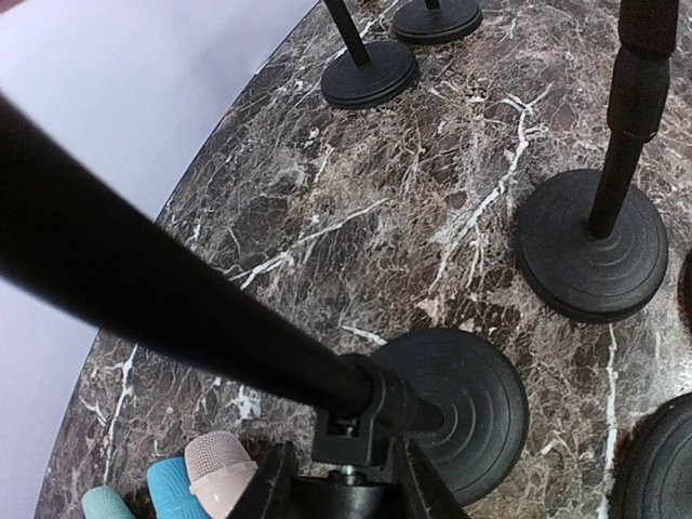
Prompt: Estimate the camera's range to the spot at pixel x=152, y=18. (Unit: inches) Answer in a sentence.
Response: In this image, the depth of the spot at pixel x=152, y=18 is roughly 14.0 inches.

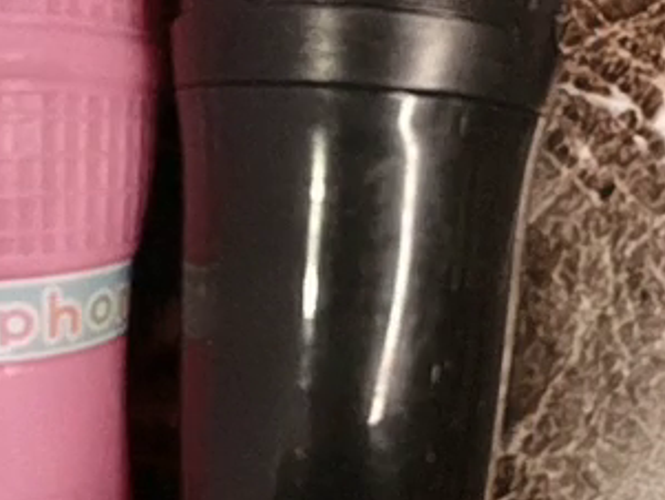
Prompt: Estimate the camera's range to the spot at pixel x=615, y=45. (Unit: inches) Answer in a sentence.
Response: In this image, the depth of the spot at pixel x=615, y=45 is roughly 3.9 inches.

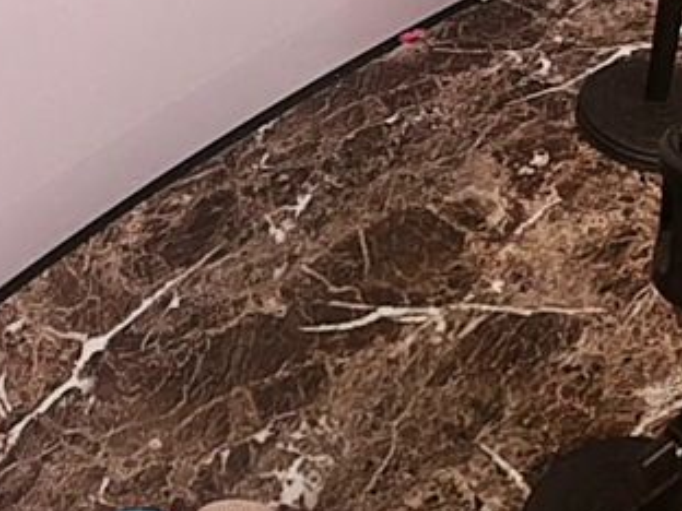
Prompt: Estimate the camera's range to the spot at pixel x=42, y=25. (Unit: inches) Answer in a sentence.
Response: In this image, the depth of the spot at pixel x=42, y=25 is roughly 16.9 inches.

